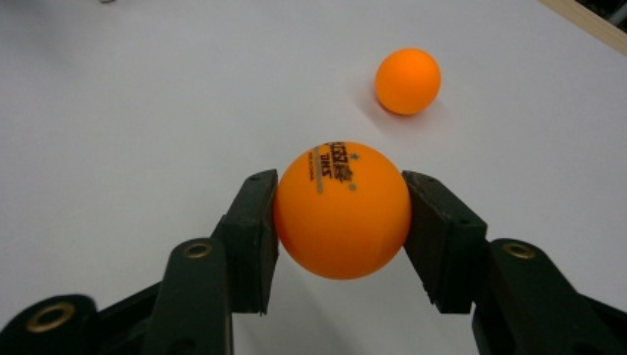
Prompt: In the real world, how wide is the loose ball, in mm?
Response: ~39 mm

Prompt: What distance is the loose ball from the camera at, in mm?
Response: ~188 mm

